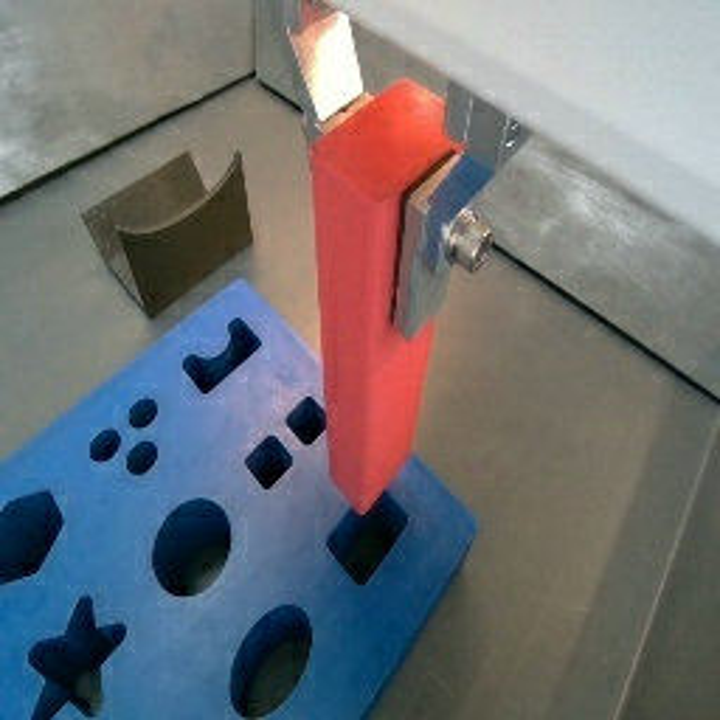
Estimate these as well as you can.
Question: Going by depth from the camera, is pixel (229,232) the nearer one relative to pixel (471,423)? Answer in JSON.
Answer: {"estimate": false}

Question: From the viewpoint of this shot, is pixel (566,684) under 0.5 meters away? Answer in JSON.
Answer: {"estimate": true}

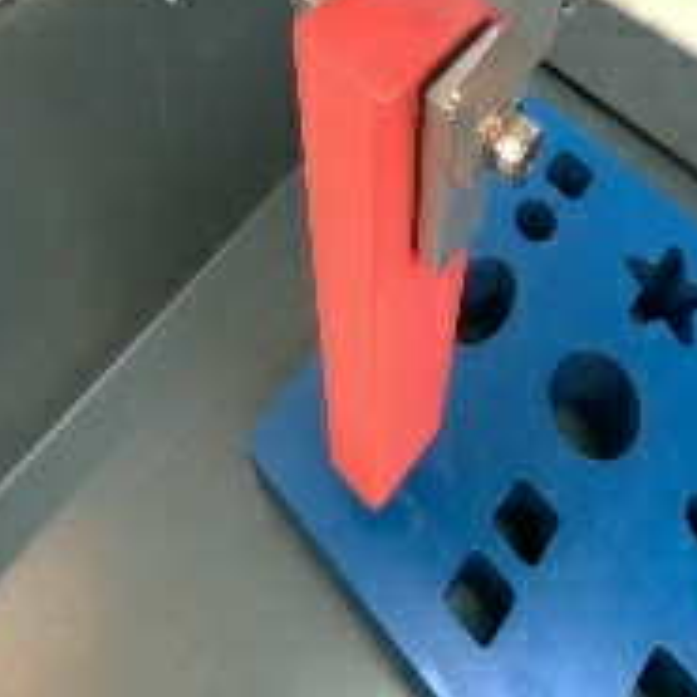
Question: Going by depth from the camera, is pixel (672,683) the nearer one relative to pixel (16,322)? Answer in JSON.
Answer: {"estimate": true}

Question: From the viewpoint of this shot, is pixel (54,476) under 0.7 meters away? Answer in JSON.
Answer: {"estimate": true}

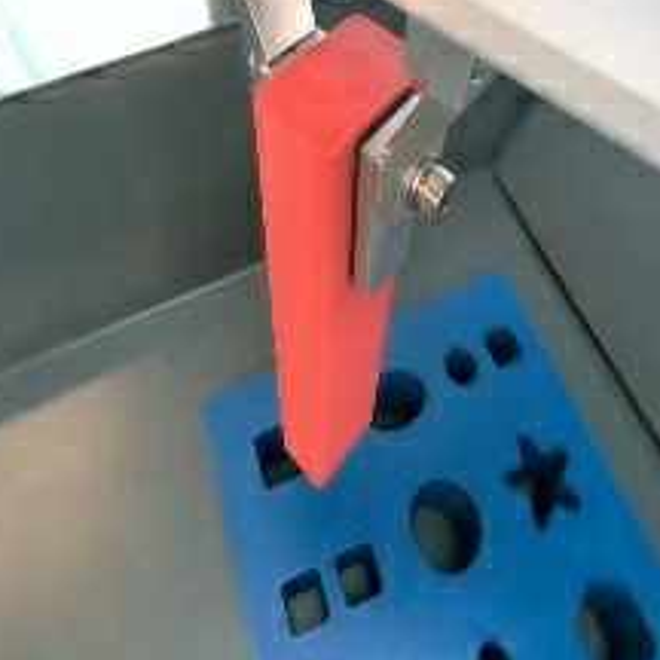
Question: Going by depth from the camera, is pixel (368,398) the nearer one relative to pixel (310,579)? Answer in JSON.
Answer: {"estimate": true}

Question: From the viewpoint of this shot, is pixel (197,524) under 0.2 meters away? Answer in JSON.
Answer: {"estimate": false}

